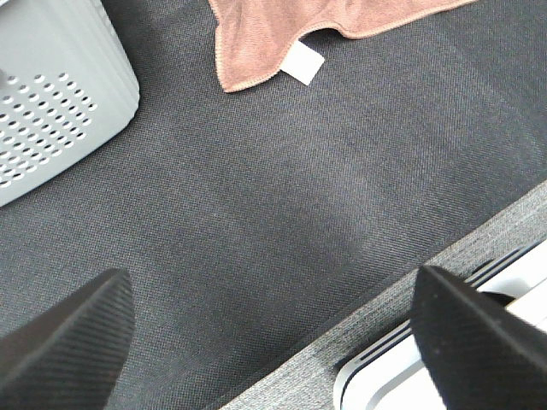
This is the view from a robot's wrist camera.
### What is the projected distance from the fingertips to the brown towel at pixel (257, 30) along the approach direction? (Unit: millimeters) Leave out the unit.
282

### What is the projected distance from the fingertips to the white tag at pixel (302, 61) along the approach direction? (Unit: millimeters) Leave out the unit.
264

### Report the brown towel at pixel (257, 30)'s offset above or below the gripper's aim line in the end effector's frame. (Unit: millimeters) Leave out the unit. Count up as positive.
+69

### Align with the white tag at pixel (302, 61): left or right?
right

